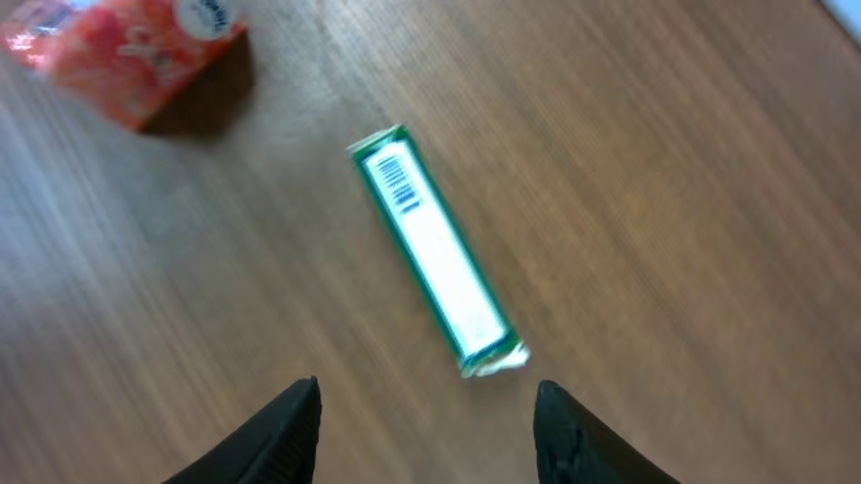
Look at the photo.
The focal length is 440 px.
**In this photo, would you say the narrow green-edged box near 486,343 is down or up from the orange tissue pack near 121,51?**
down

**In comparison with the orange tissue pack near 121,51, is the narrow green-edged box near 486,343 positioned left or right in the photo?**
right

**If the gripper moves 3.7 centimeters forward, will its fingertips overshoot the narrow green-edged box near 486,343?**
No

